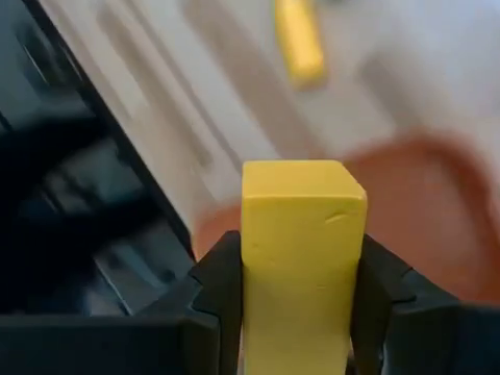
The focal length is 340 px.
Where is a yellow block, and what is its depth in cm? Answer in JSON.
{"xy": [302, 245], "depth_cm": 7.9}
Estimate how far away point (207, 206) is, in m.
0.357
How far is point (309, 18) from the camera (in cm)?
23.3
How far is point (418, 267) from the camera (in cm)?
26.4
